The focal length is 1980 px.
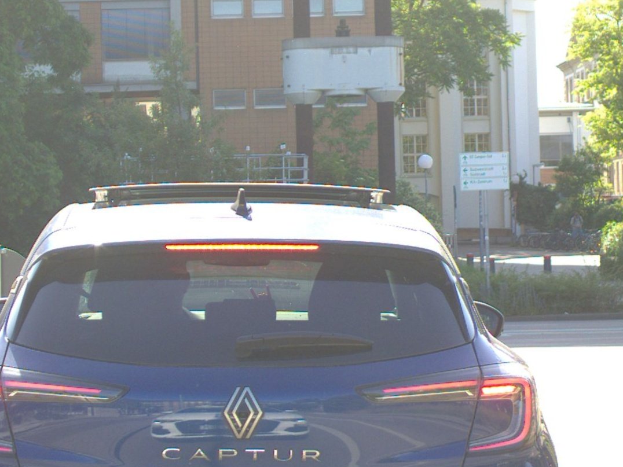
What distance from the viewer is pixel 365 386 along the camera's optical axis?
16.1 feet

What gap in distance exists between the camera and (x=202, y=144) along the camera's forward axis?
4224 cm

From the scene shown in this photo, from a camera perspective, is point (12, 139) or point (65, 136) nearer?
point (12, 139)

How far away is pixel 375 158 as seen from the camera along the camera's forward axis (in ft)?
211

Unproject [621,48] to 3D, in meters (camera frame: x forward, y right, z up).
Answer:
(78.59, 12.29, 7.28)

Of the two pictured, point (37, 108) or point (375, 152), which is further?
point (375, 152)

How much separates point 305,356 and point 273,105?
74810mm

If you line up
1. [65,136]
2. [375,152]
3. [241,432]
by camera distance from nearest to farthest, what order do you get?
[241,432] → [65,136] → [375,152]

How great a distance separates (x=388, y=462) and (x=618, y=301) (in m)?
35.4

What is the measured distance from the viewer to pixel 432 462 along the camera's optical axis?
16.2 ft

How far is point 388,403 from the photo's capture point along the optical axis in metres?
4.90

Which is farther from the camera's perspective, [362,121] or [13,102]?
[362,121]

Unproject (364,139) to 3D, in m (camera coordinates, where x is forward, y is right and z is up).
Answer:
(66.79, 1.79, 3.13)

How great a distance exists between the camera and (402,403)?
4.94 metres

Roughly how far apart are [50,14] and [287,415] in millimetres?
50821

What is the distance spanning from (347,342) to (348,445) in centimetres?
25

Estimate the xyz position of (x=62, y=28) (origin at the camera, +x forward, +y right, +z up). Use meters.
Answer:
(59.22, -7.42, 6.09)

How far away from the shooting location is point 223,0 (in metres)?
79.5

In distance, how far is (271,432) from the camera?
4.82m

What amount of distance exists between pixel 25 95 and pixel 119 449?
1937 inches

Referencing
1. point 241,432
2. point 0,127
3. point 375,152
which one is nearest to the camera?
point 241,432

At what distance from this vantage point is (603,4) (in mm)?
78386

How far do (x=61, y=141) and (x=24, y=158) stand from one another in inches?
70.8
